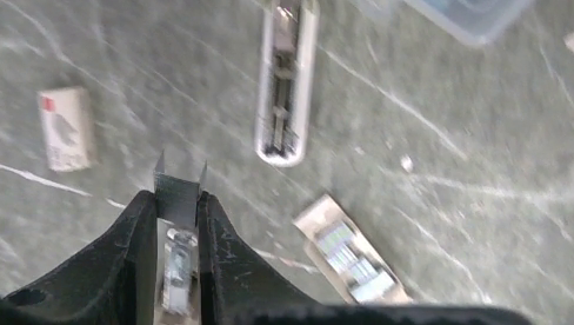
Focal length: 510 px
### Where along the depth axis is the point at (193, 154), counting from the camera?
roughly 33.4 centimeters

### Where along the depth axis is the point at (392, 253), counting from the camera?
roughly 33.5 centimeters

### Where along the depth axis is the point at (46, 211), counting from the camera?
roughly 35.6 centimeters

